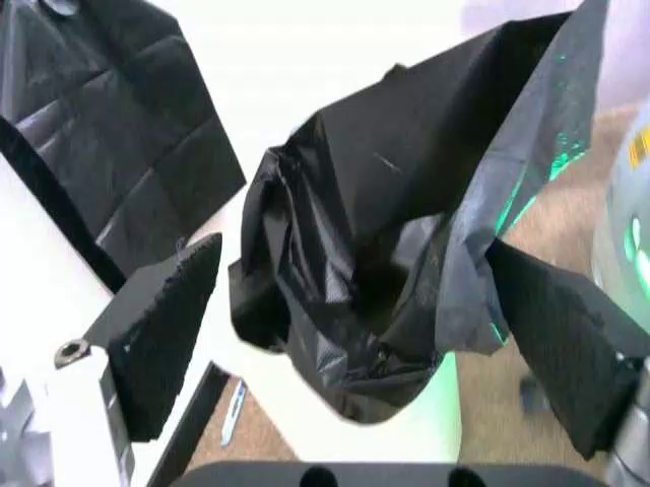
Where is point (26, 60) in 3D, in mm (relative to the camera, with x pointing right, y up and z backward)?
(-347, 162, -388)

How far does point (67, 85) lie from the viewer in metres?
0.423

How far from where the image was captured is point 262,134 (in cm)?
76.7

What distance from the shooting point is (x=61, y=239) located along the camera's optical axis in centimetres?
42.7

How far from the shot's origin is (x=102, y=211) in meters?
0.443

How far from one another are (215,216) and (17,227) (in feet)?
0.939

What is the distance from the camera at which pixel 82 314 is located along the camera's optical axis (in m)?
0.436

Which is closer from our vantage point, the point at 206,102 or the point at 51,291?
the point at 51,291

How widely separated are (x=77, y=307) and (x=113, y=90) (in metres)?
0.234

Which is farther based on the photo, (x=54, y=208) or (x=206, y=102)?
(x=206, y=102)

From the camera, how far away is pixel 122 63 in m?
0.485

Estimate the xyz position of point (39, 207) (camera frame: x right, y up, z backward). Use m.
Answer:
(-0.353, 0.034, -0.409)

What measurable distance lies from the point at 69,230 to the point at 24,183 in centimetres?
6.0

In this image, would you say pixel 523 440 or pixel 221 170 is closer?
pixel 523 440

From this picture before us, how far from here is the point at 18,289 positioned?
381 millimetres

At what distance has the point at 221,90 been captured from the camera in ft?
2.296

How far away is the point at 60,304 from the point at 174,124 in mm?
263
